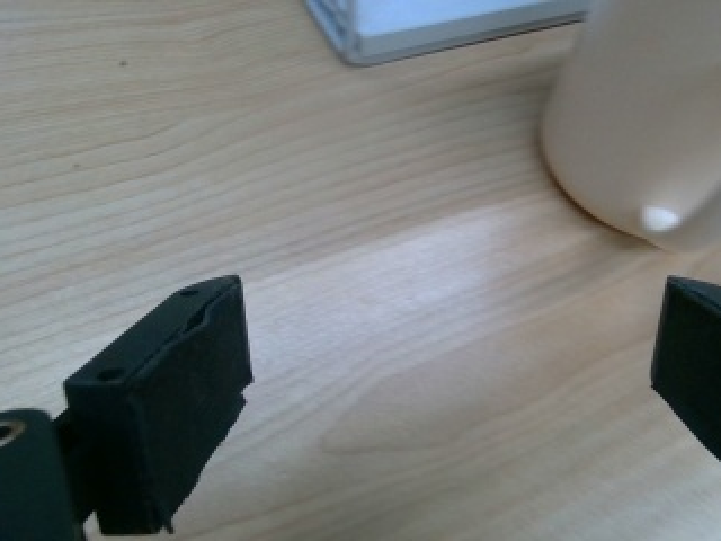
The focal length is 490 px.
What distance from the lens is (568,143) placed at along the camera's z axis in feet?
0.54

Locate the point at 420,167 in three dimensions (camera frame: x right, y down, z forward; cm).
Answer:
(2.3, -3.8, 18.0)

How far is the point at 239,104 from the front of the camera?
19.5 centimetres

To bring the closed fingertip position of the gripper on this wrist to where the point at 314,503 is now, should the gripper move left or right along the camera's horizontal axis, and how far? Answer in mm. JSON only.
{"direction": "left", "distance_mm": 31}

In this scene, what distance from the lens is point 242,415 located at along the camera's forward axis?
5.23 inches

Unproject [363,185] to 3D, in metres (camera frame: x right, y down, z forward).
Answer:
(0.002, -0.030, 0.175)

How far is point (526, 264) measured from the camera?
159 millimetres

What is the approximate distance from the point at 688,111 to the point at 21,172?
0.21 m

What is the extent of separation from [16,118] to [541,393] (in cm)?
20.5

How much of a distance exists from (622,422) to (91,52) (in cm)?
23.9

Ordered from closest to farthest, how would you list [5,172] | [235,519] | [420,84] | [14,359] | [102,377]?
[102,377] → [235,519] → [14,359] → [5,172] → [420,84]

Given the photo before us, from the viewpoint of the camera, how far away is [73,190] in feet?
0.56

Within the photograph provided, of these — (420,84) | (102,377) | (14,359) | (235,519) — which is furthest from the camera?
(420,84)

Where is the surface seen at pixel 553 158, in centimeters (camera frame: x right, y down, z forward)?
(7.1, -4.1, 17.3)

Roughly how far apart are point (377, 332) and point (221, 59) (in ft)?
0.45

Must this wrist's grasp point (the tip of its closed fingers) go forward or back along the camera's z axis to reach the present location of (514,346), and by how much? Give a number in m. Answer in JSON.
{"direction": "forward", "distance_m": 0.031}

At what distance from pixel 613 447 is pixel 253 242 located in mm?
123

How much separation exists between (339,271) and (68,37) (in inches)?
6.32

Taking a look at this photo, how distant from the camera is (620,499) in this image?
12.1 cm

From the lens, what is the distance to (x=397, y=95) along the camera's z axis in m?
0.20

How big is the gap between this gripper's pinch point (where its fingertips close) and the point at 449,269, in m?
0.05

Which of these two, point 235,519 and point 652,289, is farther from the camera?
point 652,289

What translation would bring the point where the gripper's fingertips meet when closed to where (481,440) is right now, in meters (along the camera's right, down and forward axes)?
(0.013, 0.038, 0.017)

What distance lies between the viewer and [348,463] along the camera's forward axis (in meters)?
0.13

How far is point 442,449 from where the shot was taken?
128mm

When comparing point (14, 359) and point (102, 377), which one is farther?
point (14, 359)
